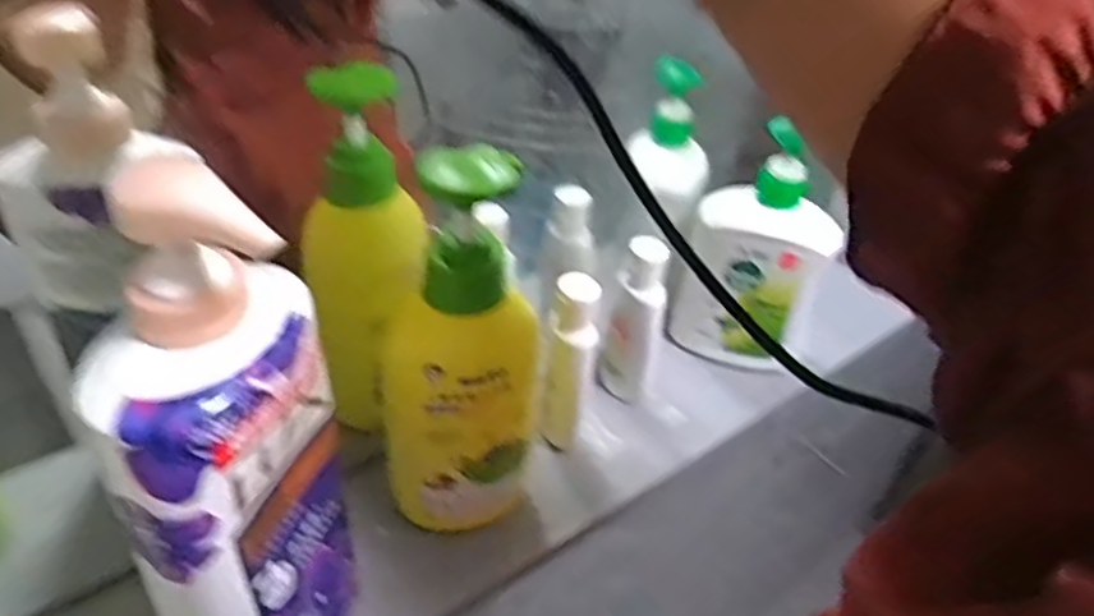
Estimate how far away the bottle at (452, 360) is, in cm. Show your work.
Opposite edges: (460, 147), (460, 530)
Real size ~ 19.5 cm
Size in the image = 530 - 147 = 383 px
Focal length ~ 740 px
Depth = focal length * real size / size in the image = 740 * 19.5 / 383 = 37.7 cm
